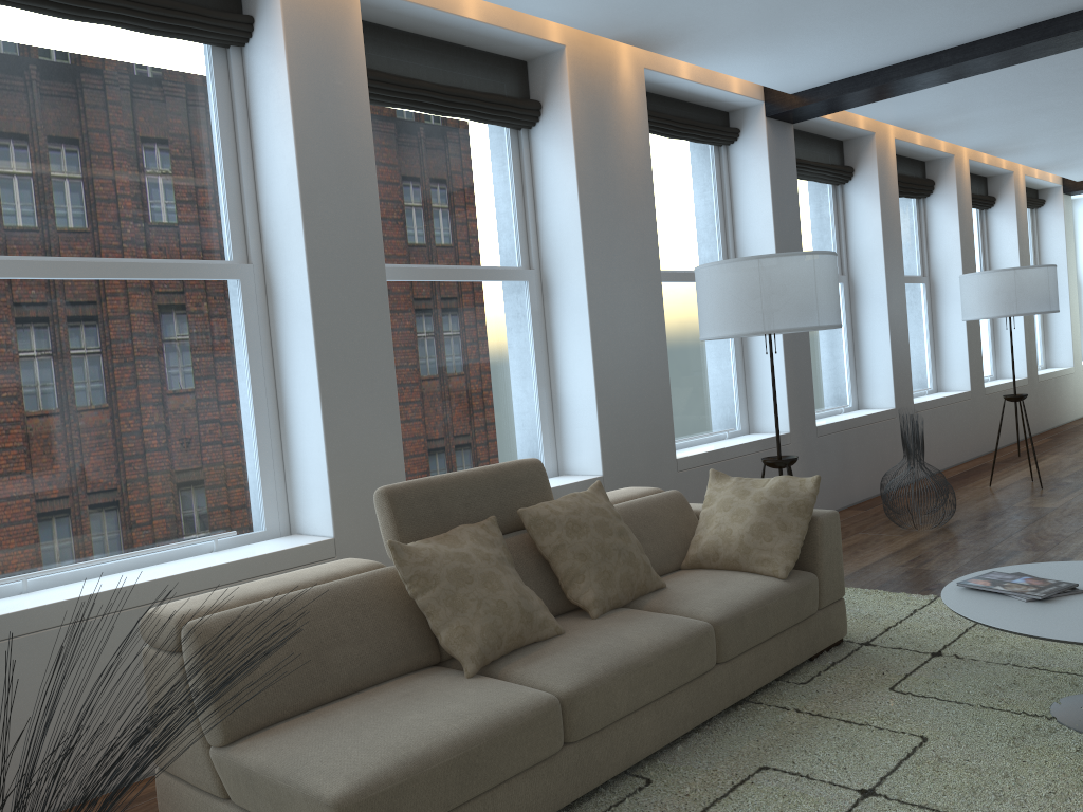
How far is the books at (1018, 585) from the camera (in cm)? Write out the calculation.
Opposite edges: (958, 581), (1077, 587)
Physical size ≈ 40.4 cm
Size in pixels = √((1077 − 958)² + (587 − 581)²) = 119 px
Focal length ≈ 940 px
Distance from the camera = focal length × physical size ÷ size in pixels = 940 × 40.4 ÷ 119 = 319.1 cm
